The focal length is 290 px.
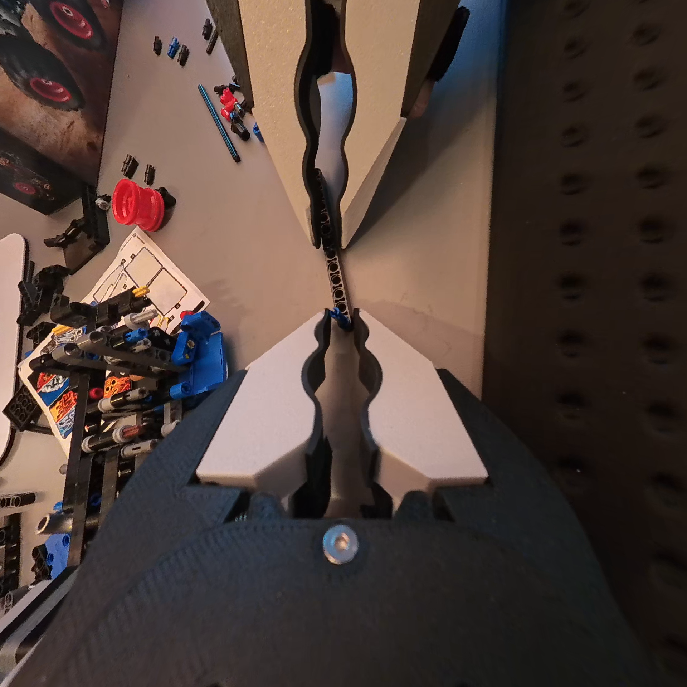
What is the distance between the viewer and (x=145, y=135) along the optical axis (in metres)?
0.252

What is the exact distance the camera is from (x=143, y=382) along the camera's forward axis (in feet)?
0.585

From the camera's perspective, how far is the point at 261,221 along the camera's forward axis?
18.9 centimetres

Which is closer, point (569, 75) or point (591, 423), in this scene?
point (591, 423)

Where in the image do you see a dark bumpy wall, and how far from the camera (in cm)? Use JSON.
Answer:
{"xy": [594, 297], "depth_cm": 10.4}

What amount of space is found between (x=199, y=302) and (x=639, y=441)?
0.732 ft

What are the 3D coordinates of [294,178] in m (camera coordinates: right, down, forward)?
(-0.023, -0.078, 0.135)

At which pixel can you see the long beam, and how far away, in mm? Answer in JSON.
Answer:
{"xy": [336, 275], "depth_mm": 157}

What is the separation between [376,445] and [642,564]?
0.092 meters

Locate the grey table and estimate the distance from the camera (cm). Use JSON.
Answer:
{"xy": [230, 230], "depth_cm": 19.7}

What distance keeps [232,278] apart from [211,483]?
0.495 ft

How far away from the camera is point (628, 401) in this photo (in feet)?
0.311

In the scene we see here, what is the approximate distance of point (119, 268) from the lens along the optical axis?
0.225 meters

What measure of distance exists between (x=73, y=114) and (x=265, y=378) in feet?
1.097

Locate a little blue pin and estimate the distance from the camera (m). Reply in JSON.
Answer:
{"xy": [340, 315], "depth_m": 0.145}

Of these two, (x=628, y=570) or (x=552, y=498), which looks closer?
(x=552, y=498)

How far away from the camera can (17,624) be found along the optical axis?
0.321 feet

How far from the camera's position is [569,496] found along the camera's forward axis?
0.095 meters

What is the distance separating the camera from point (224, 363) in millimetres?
162

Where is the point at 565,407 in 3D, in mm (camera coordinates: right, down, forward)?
(77, 22, 101)

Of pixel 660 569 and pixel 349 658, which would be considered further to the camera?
pixel 660 569
